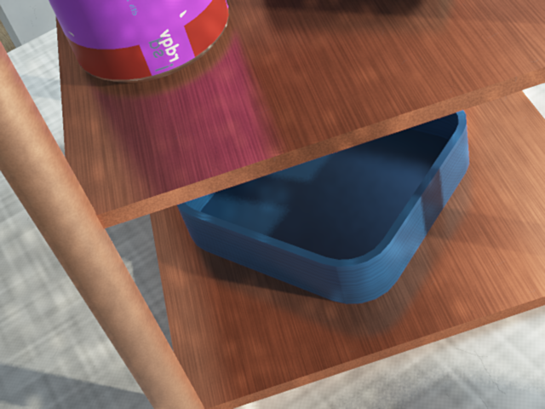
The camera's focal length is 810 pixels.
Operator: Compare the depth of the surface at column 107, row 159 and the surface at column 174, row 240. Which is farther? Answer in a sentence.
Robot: Measured from the camera, the farther of the surface at column 107, row 159 and the surface at column 174, row 240 is the surface at column 174, row 240.
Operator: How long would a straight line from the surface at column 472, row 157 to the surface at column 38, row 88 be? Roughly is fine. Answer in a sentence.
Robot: The straight-line distance between the surface at column 472, row 157 and the surface at column 38, row 88 is 0.36m.
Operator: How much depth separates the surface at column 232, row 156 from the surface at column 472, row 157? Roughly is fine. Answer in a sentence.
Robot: The surface at column 472, row 157 sits deeper in the scene than the surface at column 232, row 156, by 0.18m.
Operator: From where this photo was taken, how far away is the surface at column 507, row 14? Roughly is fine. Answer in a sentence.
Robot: The distance from the camera to the surface at column 507, row 14 is 0.33m.
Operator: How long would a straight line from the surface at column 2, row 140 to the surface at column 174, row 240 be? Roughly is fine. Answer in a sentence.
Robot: The distance of the surface at column 2, row 140 from the surface at column 174, row 240 is about 0.24m.
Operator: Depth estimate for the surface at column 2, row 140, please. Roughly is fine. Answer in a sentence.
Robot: The estimated depth of the surface at column 2, row 140 from the camera is 0.26m.
